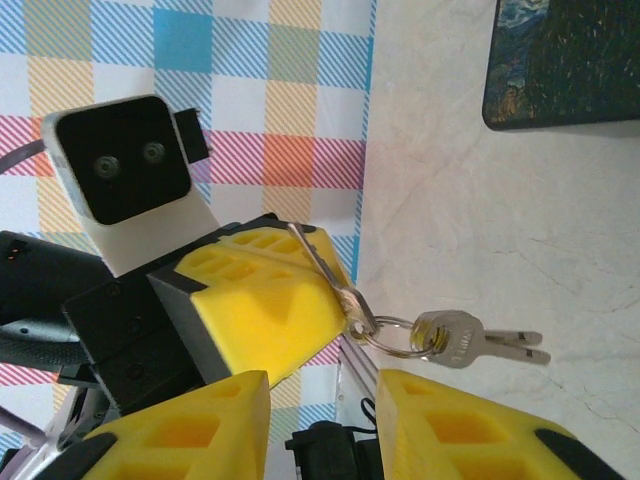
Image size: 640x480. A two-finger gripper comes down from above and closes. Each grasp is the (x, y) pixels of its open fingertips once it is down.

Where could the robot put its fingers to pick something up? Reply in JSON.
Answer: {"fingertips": [[467, 281], [533, 415]]}

